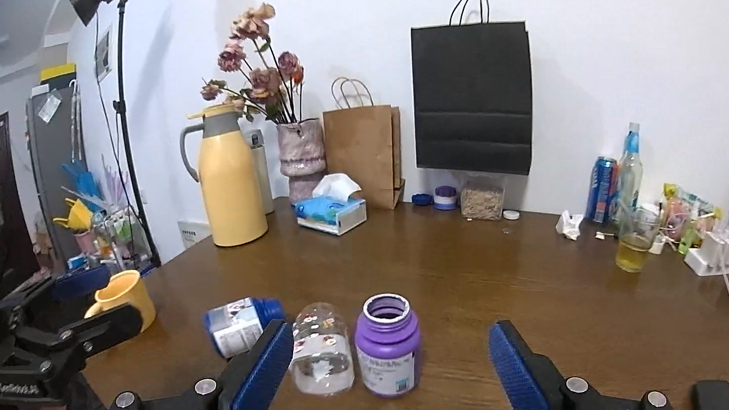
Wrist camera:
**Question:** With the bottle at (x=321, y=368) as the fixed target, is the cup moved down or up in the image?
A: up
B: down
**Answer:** B

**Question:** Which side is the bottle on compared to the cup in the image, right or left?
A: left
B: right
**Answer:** B

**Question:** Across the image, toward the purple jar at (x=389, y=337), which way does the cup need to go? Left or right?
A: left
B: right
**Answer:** B

